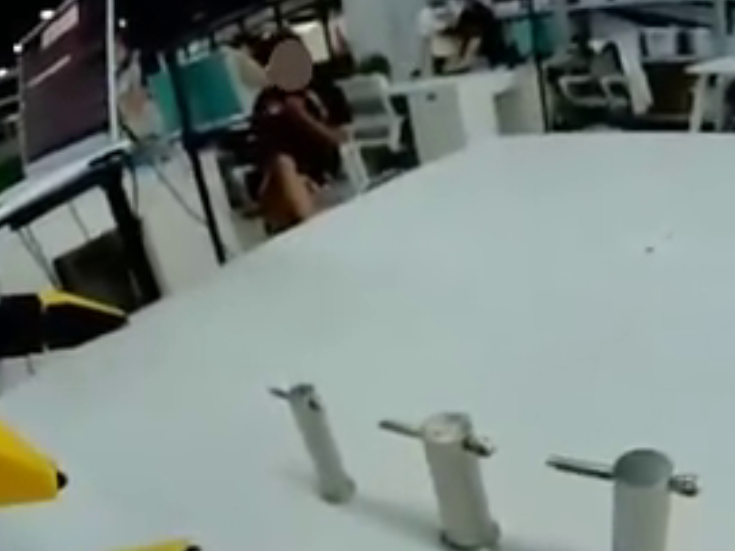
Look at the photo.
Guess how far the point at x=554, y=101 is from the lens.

From the viewpoint of this photo, the point at x=554, y=101 is 167.7 in away.

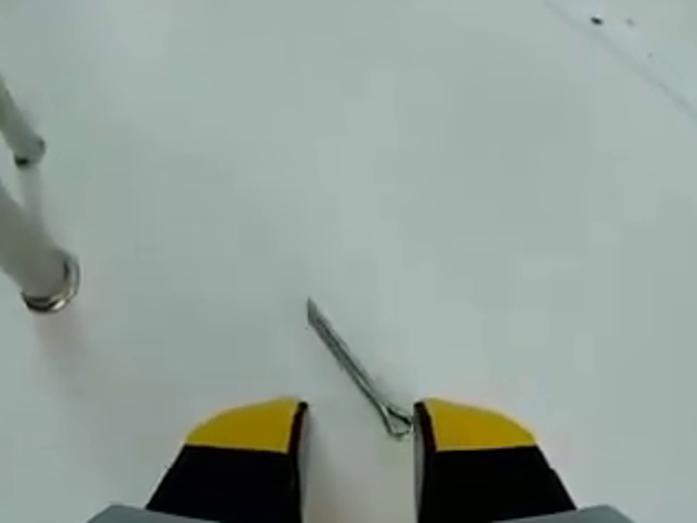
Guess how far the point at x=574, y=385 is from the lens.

From the viewpoint of this photo, the point at x=574, y=385 is 5.4 in away.

